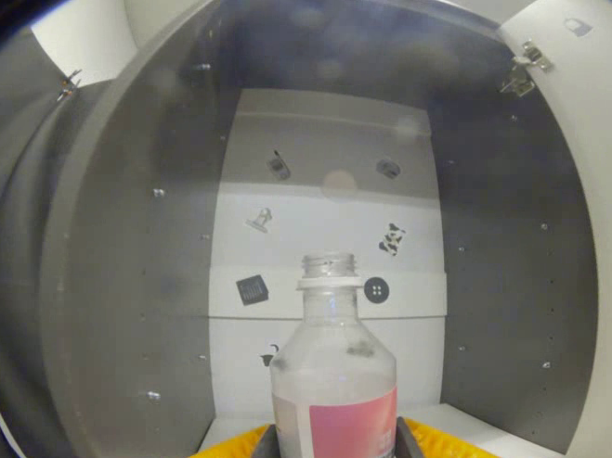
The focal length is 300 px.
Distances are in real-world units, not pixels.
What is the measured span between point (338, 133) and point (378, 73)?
5.93 inches

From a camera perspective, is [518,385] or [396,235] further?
[396,235]

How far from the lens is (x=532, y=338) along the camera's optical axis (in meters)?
0.23

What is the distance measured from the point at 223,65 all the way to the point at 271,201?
24.8 centimetres

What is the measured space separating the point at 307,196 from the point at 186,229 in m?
0.22

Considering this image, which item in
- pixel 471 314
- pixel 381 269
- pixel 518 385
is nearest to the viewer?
pixel 518 385

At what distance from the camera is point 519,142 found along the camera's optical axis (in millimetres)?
291

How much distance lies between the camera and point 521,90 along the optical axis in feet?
0.89

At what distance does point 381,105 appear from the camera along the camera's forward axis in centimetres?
55.8

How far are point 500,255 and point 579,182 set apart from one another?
16.0 centimetres

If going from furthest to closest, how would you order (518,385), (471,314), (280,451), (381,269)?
(381,269)
(471,314)
(518,385)
(280,451)

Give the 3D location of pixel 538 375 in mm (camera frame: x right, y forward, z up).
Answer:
(249, 208, -169)

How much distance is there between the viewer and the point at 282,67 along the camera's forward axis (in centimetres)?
45.3

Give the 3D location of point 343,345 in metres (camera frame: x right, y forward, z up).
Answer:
(0.013, 0.102, -0.049)

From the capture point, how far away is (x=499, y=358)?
27.9 centimetres

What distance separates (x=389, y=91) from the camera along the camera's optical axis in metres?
0.51

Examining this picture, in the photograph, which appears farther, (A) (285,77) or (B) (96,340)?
(A) (285,77)

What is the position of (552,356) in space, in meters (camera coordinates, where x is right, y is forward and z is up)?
(0.252, 0.198, -0.138)

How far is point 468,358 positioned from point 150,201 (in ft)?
1.43

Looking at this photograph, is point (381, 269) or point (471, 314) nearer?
point (471, 314)

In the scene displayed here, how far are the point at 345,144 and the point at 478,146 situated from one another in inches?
8.99

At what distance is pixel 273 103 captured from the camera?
527 millimetres

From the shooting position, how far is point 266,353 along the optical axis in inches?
14.60
